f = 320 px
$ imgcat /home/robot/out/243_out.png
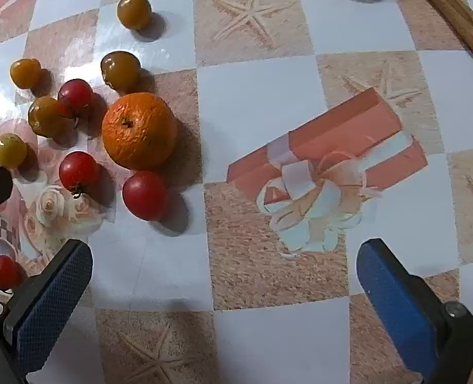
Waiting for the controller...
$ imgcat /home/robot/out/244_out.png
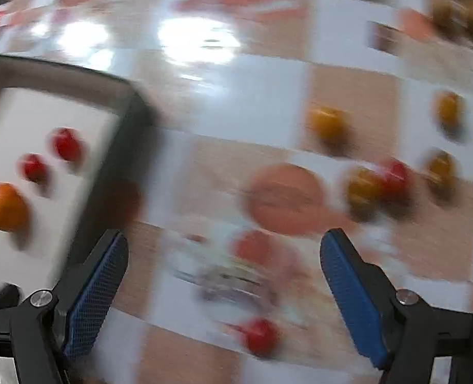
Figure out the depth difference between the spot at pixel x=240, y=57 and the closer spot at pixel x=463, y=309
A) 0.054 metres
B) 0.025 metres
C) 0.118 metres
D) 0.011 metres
A
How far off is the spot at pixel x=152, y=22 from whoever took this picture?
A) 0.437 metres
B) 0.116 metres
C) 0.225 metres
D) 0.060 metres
C
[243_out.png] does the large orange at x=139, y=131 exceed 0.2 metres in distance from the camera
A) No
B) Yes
A
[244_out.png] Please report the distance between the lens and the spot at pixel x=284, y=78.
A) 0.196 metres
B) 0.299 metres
A
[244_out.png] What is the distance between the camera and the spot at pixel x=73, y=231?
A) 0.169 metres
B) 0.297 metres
A
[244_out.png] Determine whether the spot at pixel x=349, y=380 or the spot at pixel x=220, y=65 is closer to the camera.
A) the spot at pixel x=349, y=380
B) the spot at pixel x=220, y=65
A
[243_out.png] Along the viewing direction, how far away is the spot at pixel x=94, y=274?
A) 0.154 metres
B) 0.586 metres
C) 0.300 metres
A
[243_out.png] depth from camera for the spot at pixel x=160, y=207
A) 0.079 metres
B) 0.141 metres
B
